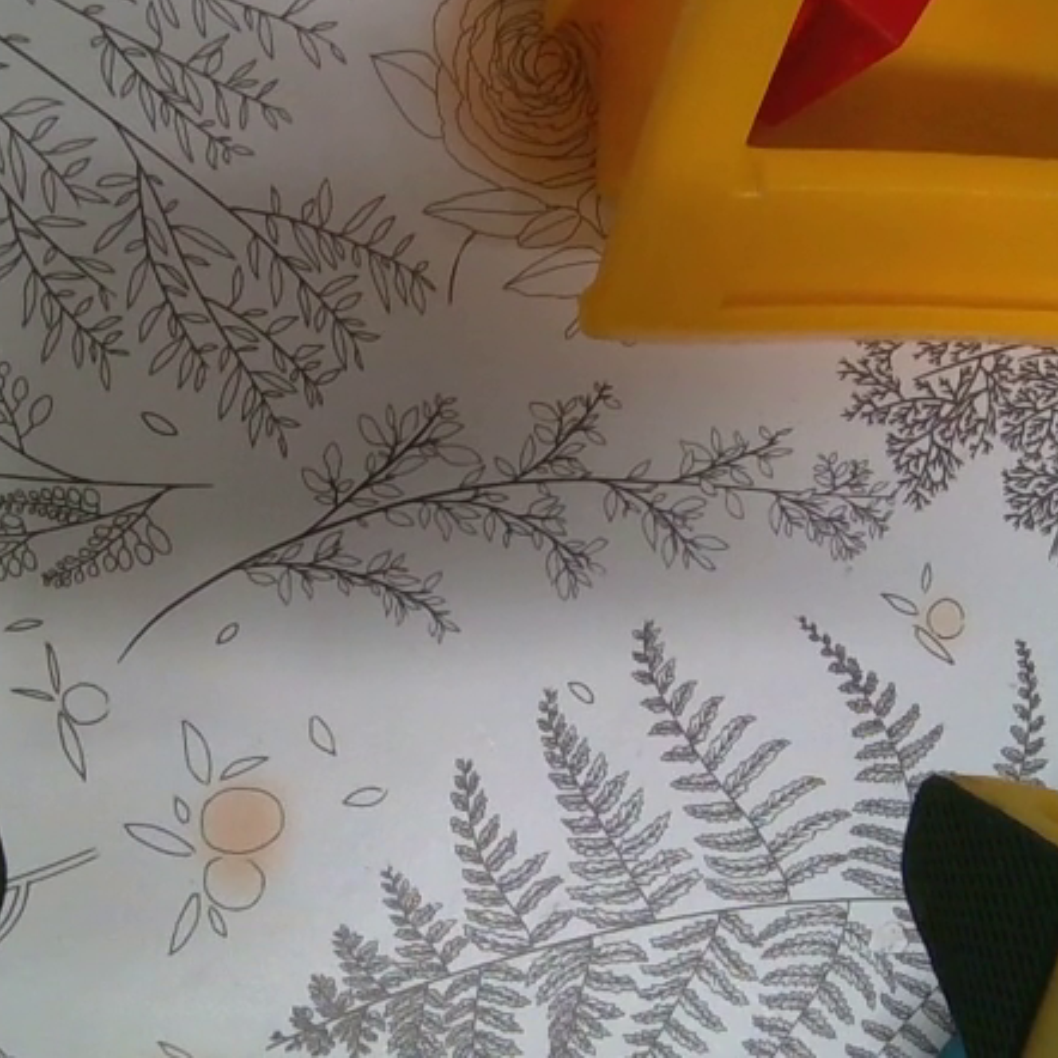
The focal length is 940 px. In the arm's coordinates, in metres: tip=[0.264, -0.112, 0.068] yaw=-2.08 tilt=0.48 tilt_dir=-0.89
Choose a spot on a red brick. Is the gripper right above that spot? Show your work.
Red brick: pixel (867, 20)
Spot straight below the gripper: (381, 697)
Error right in the image: about 0.061 m
Error up in the image: about 0.094 m
Image right, in the arm's axes = (cos(yaw), sin(yaw)) = (cos(-2.08), sin(-2.08)) = (-0.487, -0.873)
Image up, in the arm's axes = (-sin(yaw), cos(yaw)) = (0.873, -0.487)
Move = error right * image right + error up * image up = 0.061 * (-0.487, -0.873) + 0.094 * (0.873, -0.487) = (0.052, -0.099) m
Goal = tip + move = (0.264, -0.112) + (0.052, -0.099) = (0.316, -0.211) m
Distance to move = sqrt(0.052^2 + (-0.099)^2) = 0.112 m
Lined up (within 0.02 m)? 0.112 >= 0.02, so no
